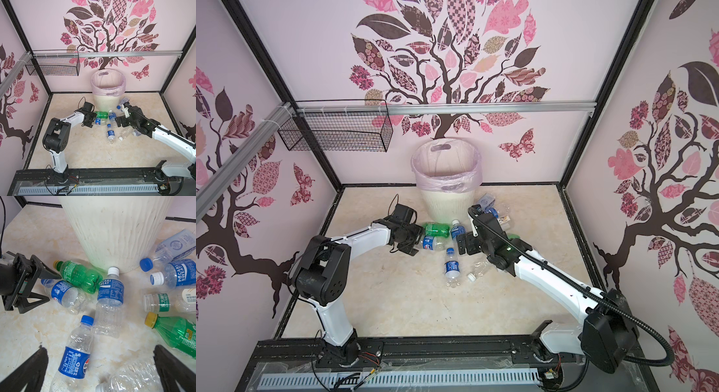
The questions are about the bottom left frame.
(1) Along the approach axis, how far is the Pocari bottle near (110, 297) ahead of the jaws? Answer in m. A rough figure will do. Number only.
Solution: 0.15
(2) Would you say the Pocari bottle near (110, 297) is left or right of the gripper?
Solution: right
